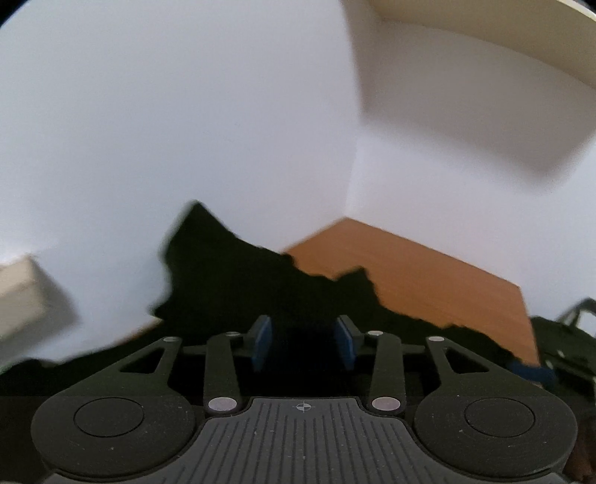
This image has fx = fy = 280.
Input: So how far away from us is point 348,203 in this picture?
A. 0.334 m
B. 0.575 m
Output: B.
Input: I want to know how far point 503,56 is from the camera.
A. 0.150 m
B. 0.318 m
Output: B.
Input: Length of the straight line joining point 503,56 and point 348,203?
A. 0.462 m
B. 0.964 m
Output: A.
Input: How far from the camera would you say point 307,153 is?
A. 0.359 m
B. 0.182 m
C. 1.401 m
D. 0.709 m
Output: A.
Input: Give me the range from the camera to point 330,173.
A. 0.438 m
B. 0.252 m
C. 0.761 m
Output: A.
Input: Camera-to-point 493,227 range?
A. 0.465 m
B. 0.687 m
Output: A.
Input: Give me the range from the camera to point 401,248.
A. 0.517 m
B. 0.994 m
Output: A.
